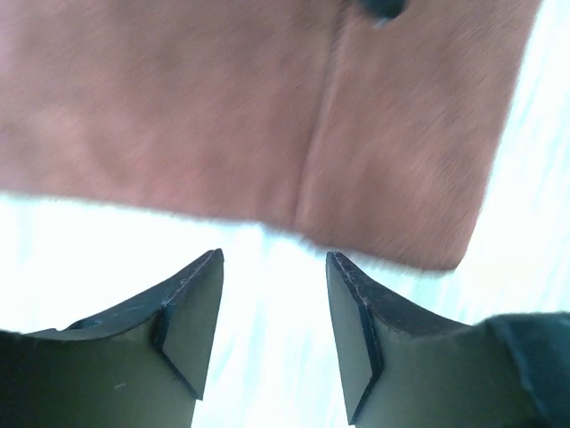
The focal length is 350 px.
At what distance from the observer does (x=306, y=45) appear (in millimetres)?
176

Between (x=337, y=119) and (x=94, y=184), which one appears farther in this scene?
(x=94, y=184)

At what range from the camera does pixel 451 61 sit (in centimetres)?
16.4

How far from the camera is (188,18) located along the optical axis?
0.184m

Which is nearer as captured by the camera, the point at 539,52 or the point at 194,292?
the point at 194,292

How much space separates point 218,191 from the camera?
0.672ft

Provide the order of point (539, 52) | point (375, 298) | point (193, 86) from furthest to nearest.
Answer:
point (193, 86), point (539, 52), point (375, 298)

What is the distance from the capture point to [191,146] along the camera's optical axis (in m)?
0.202

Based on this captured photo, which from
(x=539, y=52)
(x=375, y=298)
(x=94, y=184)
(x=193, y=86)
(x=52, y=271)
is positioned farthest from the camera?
(x=52, y=271)

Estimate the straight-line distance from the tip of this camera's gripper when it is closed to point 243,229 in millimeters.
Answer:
64

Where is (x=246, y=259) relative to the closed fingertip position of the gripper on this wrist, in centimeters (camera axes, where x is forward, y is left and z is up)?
(6.4, 1.9, -0.8)

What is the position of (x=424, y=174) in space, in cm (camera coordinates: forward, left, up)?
(17.9, -7.0, 2.3)

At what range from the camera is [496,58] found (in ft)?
0.527

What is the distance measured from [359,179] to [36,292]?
24.7 cm

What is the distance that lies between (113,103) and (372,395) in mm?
208

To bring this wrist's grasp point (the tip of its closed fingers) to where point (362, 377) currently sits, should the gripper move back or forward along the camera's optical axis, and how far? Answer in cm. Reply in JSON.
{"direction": "back", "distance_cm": 7.0}

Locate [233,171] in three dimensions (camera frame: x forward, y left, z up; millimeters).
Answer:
(200, 31, 27)

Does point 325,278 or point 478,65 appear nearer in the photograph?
point 478,65

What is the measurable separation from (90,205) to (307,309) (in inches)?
6.13

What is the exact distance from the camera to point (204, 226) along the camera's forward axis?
8.41 inches

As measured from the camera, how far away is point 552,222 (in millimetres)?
174

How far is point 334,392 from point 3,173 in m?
0.265

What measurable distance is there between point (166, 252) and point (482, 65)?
20.4 cm

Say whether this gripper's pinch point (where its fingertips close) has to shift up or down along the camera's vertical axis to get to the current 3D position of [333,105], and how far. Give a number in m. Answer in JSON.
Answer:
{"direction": "up", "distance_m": 0.075}

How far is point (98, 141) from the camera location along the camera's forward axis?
0.698 ft

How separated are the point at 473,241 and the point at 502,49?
0.093 meters

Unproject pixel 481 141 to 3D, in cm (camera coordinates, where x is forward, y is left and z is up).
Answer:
(17.0, -9.6, 3.8)
